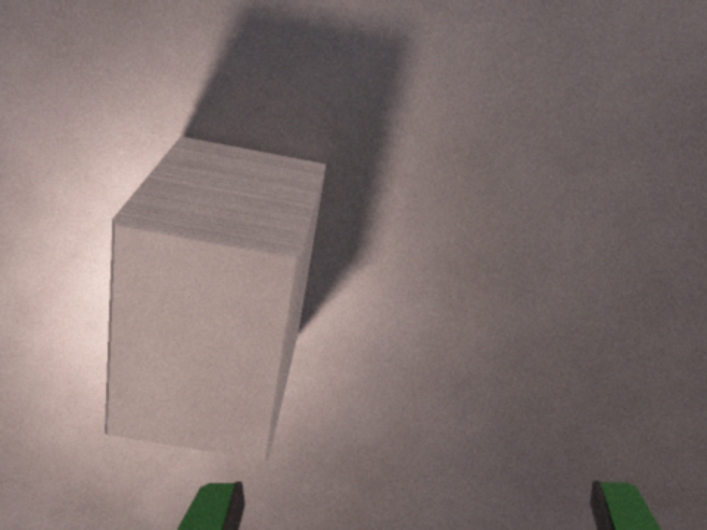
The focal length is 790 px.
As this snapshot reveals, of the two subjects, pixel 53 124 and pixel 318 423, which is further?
pixel 318 423

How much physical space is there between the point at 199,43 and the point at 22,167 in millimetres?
89

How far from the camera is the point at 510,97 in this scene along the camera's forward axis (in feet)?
0.95

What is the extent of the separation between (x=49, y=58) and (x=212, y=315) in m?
0.12

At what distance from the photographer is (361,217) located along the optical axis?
315 millimetres

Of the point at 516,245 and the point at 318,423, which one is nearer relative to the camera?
the point at 516,245

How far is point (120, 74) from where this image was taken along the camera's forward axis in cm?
29.5

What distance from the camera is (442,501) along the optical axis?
382mm

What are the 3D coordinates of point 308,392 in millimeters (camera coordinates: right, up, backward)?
(-20, -57, -357)

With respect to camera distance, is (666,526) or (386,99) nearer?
(386,99)

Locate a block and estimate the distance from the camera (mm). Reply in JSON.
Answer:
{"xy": [209, 296], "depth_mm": 243}

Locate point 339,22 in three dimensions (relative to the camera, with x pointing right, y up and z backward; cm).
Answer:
(-0.5, 8.6, -28.1)

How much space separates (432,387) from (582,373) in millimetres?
67

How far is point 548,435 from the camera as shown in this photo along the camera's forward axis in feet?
1.18

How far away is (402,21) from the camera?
280 mm

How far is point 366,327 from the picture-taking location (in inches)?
13.35

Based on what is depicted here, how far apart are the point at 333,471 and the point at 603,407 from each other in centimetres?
13.0

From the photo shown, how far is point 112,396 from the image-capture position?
0.26 meters
